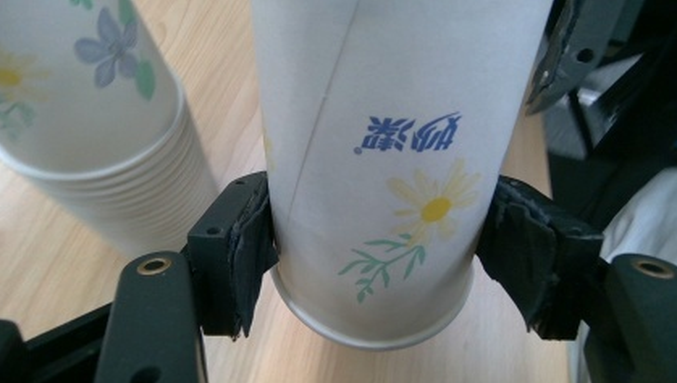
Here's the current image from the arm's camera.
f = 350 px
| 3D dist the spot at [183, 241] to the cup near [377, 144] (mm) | 178 |
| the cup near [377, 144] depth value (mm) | 64 |
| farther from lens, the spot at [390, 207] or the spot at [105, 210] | spot at [105, 210] |
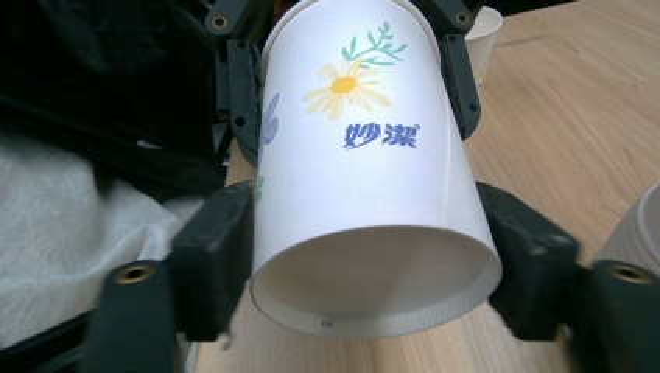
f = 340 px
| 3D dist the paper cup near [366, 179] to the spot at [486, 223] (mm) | 28 |
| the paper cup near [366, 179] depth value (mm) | 62 |
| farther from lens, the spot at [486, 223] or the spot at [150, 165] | spot at [150, 165] |
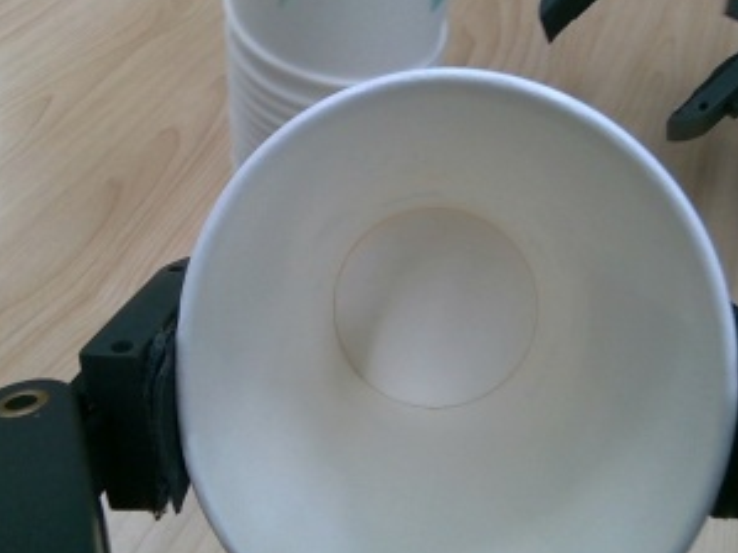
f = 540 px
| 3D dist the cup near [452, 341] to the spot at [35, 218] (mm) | 204 |
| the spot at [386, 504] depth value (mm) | 89 |
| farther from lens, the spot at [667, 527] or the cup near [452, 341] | cup near [452, 341] |
